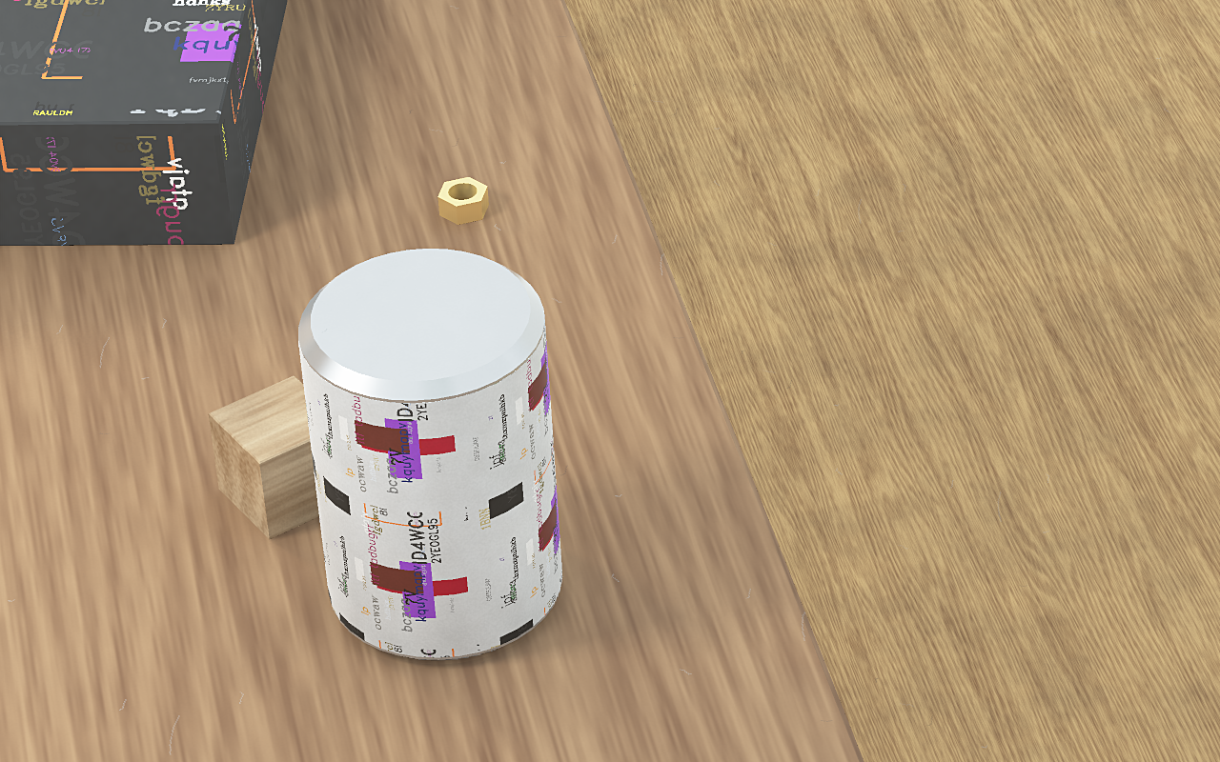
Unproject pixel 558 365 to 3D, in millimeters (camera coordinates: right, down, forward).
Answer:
(-18, -5, 1278)

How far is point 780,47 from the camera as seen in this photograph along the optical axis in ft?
10.175

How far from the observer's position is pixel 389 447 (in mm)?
1106

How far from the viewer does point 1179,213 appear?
289.1 cm

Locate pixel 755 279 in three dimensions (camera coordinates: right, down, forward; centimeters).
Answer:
(11.0, -7.7, 284.8)

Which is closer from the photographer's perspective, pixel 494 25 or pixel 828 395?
pixel 494 25

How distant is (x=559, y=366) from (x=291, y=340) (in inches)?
3.74

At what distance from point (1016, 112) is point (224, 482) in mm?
1858

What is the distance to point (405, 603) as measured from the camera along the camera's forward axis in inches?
45.03

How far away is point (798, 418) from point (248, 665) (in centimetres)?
156.9

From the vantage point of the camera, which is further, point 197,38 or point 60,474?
point 197,38

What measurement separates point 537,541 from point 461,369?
7.6cm

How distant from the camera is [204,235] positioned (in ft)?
4.393

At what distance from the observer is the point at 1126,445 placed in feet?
8.768

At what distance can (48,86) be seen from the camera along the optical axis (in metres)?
1.331

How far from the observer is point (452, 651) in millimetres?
1154

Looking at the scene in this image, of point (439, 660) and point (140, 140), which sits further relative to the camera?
point (140, 140)
